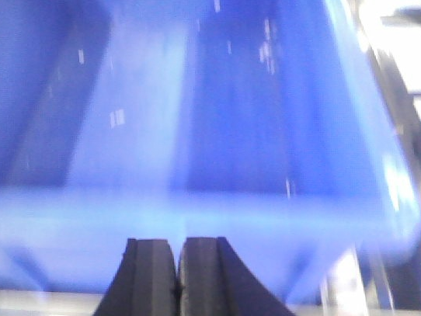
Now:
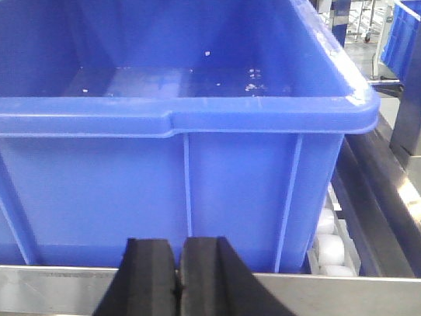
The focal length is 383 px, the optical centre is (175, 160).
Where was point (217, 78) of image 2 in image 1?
[228, 36]
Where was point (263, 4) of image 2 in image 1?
out of view
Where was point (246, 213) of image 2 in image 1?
[260, 276]
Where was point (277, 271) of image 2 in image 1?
hidden
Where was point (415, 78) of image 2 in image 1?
out of view
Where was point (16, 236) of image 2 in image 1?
[27, 284]
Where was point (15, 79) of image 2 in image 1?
[5, 70]
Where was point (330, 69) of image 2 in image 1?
[365, 148]
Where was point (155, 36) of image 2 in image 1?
out of view
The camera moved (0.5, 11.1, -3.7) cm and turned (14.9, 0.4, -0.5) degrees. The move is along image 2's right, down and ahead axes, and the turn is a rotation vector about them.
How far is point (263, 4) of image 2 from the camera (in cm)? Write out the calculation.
Same point in image 1: out of view, so can't triangulate
Depth by eye ≈ 57.8 cm
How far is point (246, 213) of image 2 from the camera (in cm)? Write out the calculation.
Same point in image 1: (260, 276)
Lens distortion: small
With the camera's turn undone = (260, 276) rotated by (-14.9, -0.4, 0.5) degrees = (266, 398)
Disparity in y = 398 - 213 = 185 px
Pixels from centre = 398 - 160 = 238 px
Depth = (focal length * move down - pixels from centre * move ahead) / disparity = (383 * 11.1 - 238 * (-3.7)) / 185 = (4251.3 - (-880.6)) / 185 = 5131.9 / 185 = 27.7 cm
